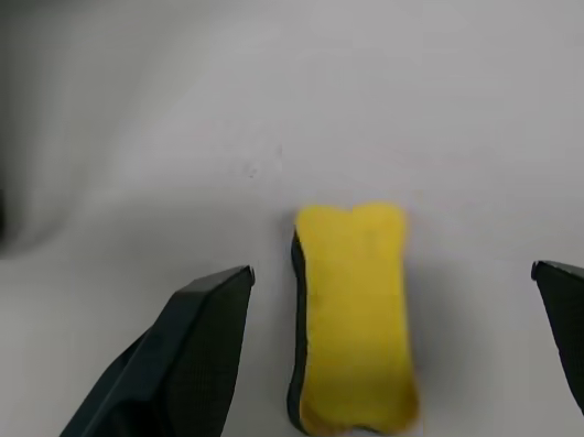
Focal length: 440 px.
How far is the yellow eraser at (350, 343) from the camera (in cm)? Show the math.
True size ≈ 6.6 cm
Endpoints: (345, 209), (354, 428)
Apparent size = √((354 − 345)² + (428 − 209)²) = 219 px
Distance = focal length × true size / apparent size = 440 × 6.6 / 219 = 13.3 cm
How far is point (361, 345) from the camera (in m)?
0.12
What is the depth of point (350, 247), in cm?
13.6
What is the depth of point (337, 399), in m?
0.12
